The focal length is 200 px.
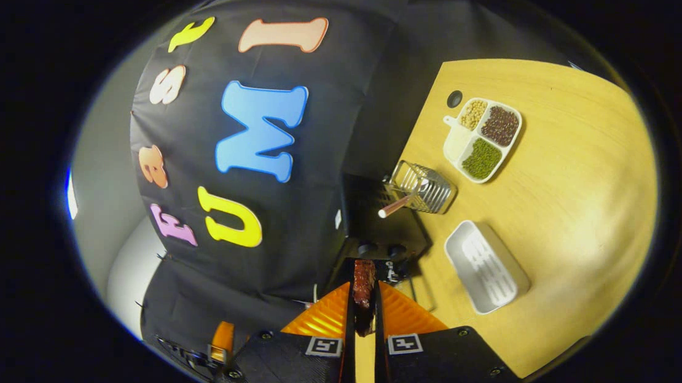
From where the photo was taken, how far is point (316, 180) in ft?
2.194

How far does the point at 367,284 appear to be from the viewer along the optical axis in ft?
0.382

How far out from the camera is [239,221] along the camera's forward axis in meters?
0.760

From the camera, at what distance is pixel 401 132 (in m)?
0.564

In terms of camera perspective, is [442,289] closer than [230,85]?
Yes

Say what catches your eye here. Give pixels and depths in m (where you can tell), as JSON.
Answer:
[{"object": "food", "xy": [363, 283], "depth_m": 0.117}, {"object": "wire basket", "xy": [424, 187]}, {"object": "white container", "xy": [486, 267], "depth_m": 0.202}]

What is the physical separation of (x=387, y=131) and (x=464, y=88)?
0.917 ft

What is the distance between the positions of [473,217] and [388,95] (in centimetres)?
44.3

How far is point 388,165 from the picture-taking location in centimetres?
62.5

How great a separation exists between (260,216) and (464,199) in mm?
715

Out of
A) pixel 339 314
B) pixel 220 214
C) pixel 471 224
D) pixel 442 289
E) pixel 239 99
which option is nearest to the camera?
pixel 339 314

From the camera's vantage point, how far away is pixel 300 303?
0.960 meters

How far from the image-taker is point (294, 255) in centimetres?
85.0

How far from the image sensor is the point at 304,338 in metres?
0.059

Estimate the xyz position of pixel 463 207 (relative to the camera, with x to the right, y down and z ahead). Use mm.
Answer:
(228, 33, 315)

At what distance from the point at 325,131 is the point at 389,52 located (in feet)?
1.133

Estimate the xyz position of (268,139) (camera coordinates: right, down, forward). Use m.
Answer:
(-0.240, -0.194, 0.592)
